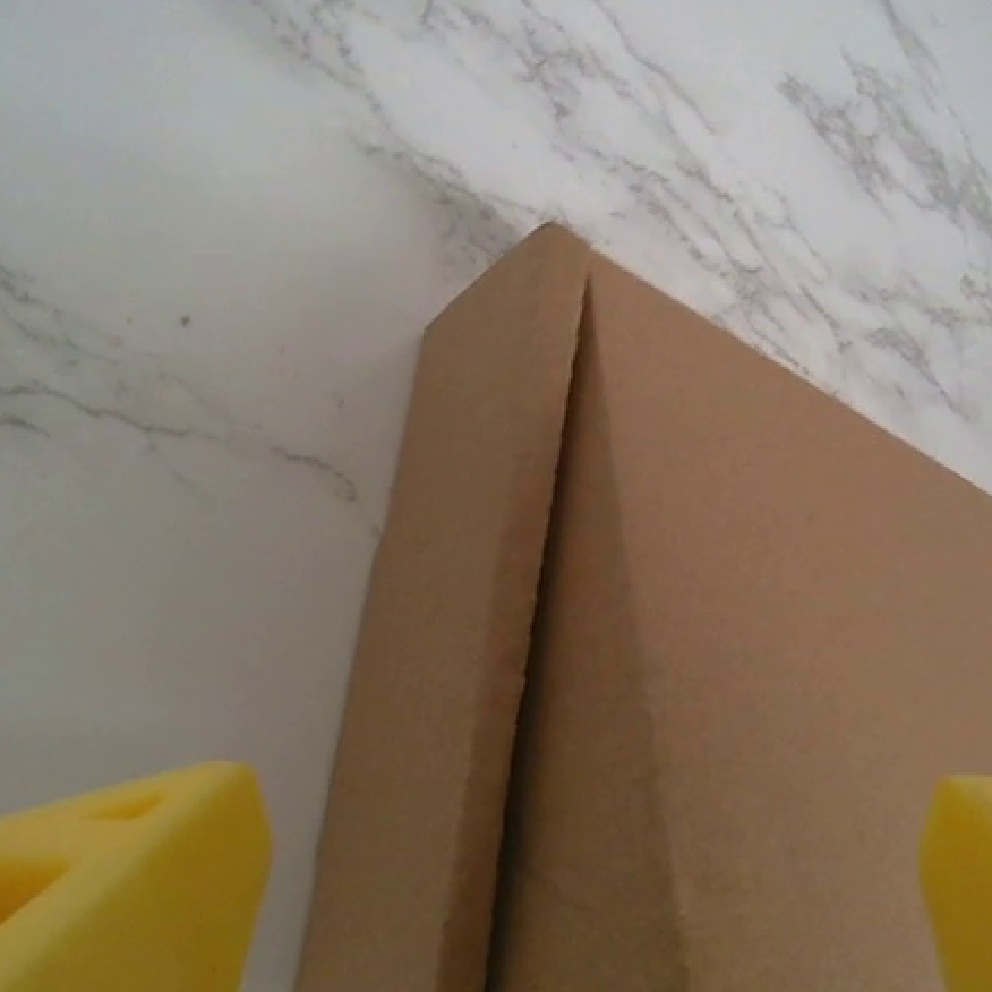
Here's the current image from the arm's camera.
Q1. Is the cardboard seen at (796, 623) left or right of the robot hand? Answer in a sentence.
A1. From the hand's current position, the cardboard seen at (796, 623) is to the right.

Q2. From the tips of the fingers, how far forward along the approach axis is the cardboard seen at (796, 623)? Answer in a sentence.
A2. Along the gripper's pointing direction, the cardboard seen at (796, 623) lies ahead of the fingertips by 6cm.

